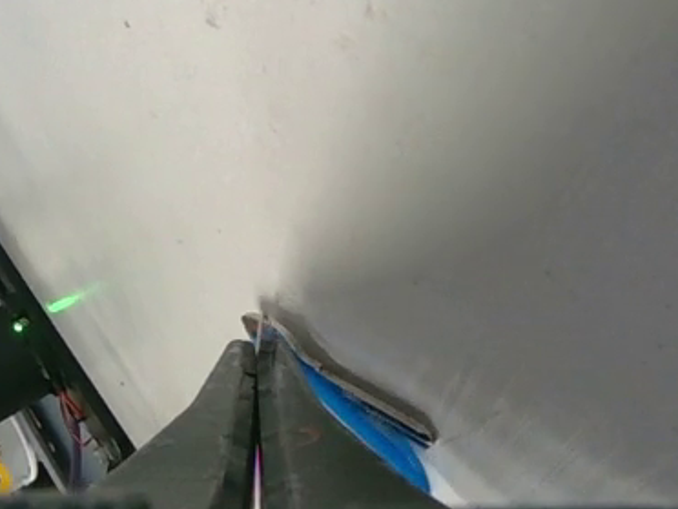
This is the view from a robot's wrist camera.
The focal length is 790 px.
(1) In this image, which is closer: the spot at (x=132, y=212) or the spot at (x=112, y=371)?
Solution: The spot at (x=132, y=212)
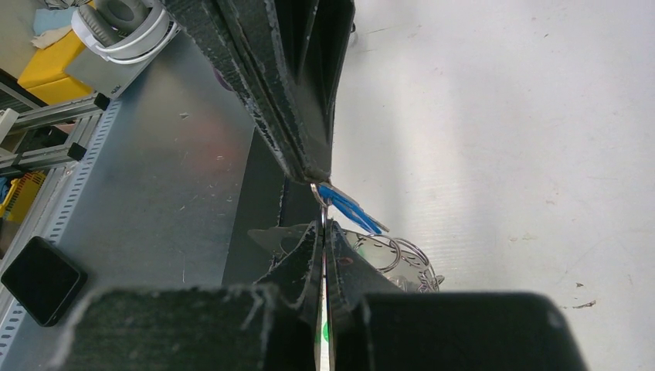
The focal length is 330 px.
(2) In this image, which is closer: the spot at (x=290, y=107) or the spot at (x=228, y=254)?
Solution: The spot at (x=290, y=107)
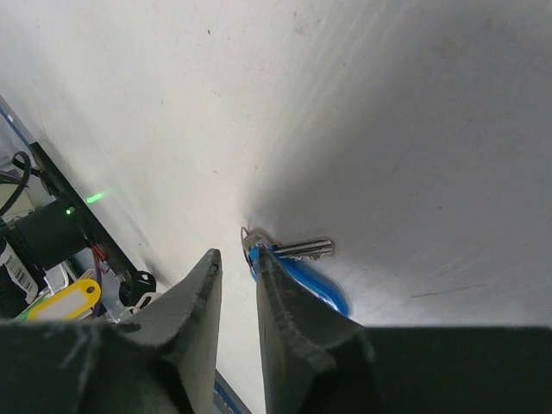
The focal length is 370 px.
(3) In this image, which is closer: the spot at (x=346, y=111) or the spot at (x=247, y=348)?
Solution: The spot at (x=346, y=111)
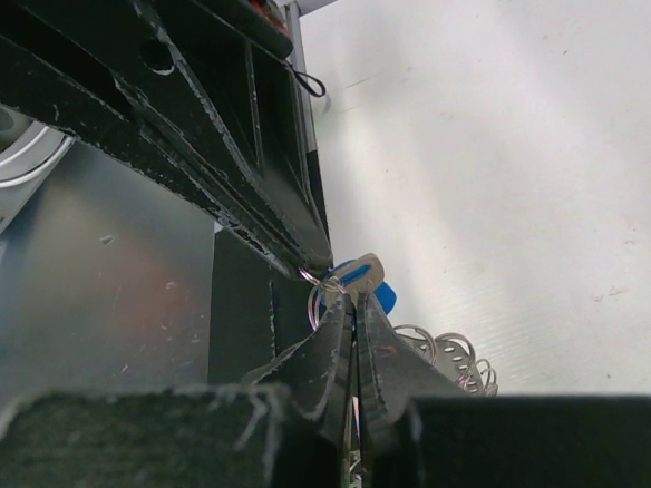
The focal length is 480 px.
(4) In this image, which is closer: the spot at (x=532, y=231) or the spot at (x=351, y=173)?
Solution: The spot at (x=532, y=231)
